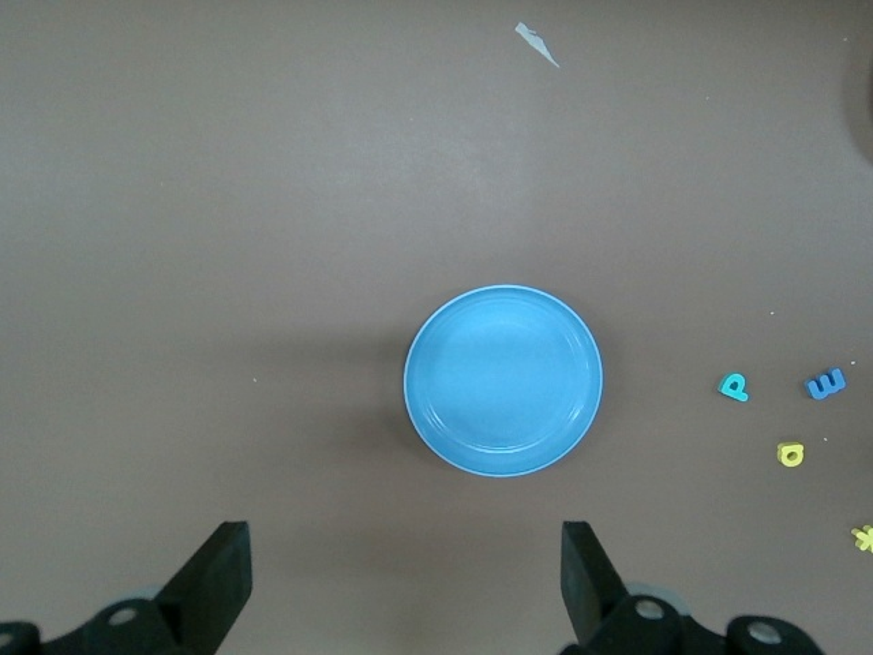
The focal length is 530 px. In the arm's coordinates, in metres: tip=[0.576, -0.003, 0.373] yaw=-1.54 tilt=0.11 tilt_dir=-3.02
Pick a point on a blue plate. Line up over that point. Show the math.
Blue plate: at (505, 371)
Going straight down, the gripper lands at: (426, 324)
Offset right in the image ≈ 0.078 m
Offset up in the image ≈ -0.053 m
Image right, in the arm's axes = (cos(yaw), sin(yaw)) = (cos(-1.54), sin(-1.54)) = (0.031, -1.000)
Image up, in the arm's axes = (-sin(yaw), cos(yaw)) = (1.000, 0.031)
Move = offset right × image right + offset up × image up = 0.078 × (0.031, -1.000) + (-0.053) × (1.000, 0.031) = (-0.051, -0.080) m
Goal = tip + move = (0.576, -0.003) + (-0.051, -0.080) = (0.525, -0.083) m
Distance to move = √((-0.051)² + (-0.080)²) = 0.095 m
Lined up before the move (within 0.02 m)? 0.095 ≥ 0.02, so no
